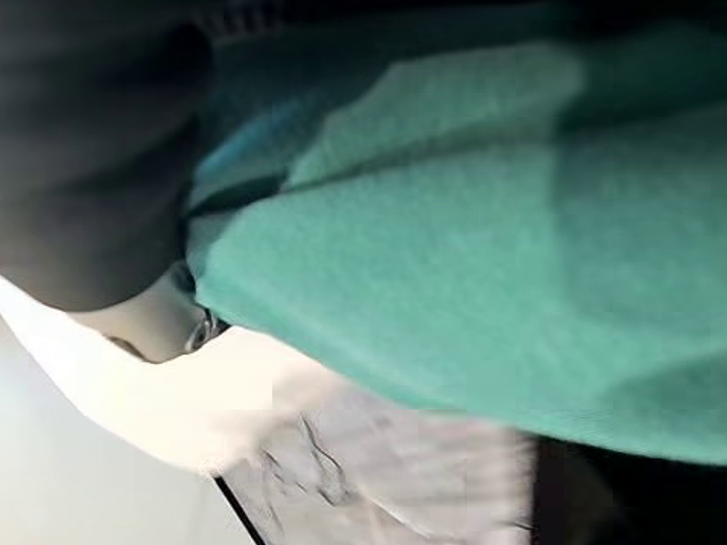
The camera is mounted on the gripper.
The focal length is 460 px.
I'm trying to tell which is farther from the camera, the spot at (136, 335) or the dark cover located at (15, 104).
the spot at (136, 335)
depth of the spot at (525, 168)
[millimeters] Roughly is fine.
about 81 mm
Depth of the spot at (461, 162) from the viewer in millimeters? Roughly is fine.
about 78 mm
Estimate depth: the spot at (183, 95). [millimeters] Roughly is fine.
about 66 mm
